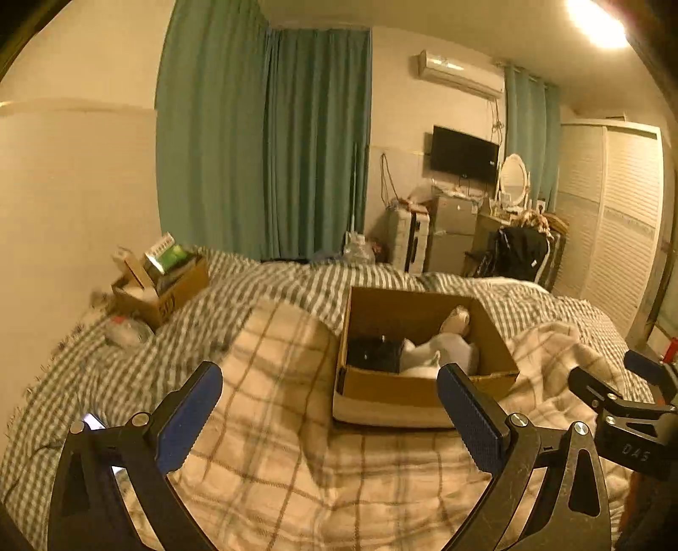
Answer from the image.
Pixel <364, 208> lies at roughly 91 inches from the camera.
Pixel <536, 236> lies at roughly 47 inches from the camera.
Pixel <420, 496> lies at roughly 8 inches from the camera.
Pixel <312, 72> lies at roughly 69 inches from the camera.
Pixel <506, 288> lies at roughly 22 inches from the camera.
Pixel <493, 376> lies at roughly 9 inches from the camera.
